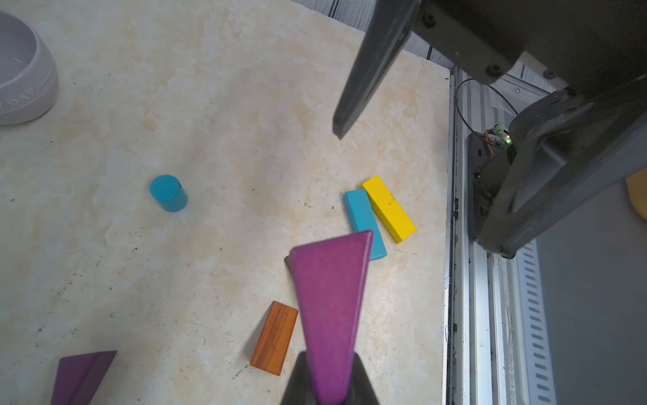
Input: What is the distance between the surface at (123,393) and the surface at (587,389), measured point to point?
Output: 20.5 inches
Input: Please tell me the depth of the surface at (186,242) as seen from the camera.
Output: 10.4 inches
Input: Determine the distance from the surface at (82,276) to the surface at (531,317).
Output: 20.6 inches
Input: distance from camera to the surface at (123,393)?
Output: 7.9 inches
Input: The surface at (130,104) is how far from the camera?
Output: 12.5 inches
Input: What distance is there between the surface at (130,104) and the surface at (445,351)?
Output: 18.9 inches
Input: I need to know which is nearer the camera, the surface at (531,317) or the surface at (445,351).
Output: the surface at (445,351)
